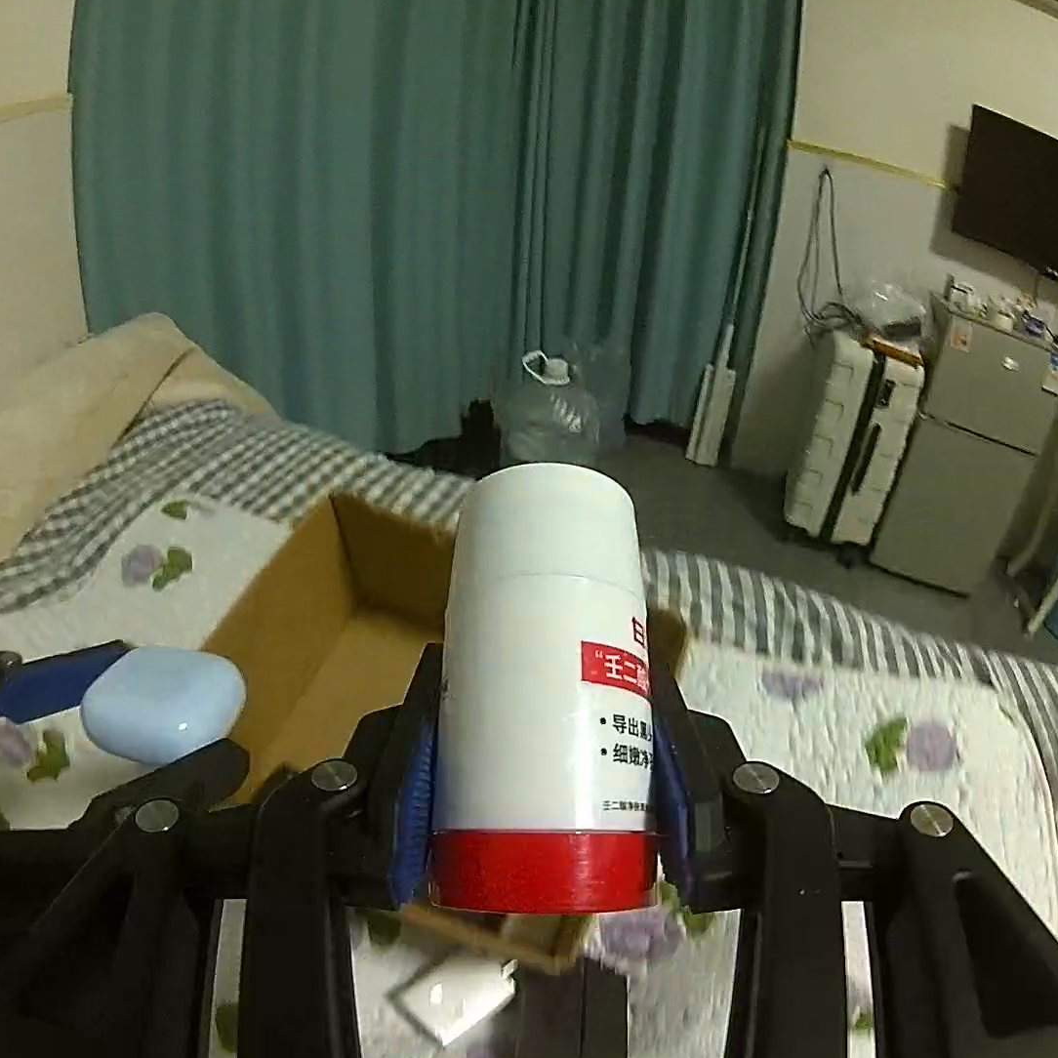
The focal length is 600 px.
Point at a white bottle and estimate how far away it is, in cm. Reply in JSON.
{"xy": [545, 681], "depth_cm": 8.6}
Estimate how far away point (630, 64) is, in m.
1.66
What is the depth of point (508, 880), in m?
0.07
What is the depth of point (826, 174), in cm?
154.0
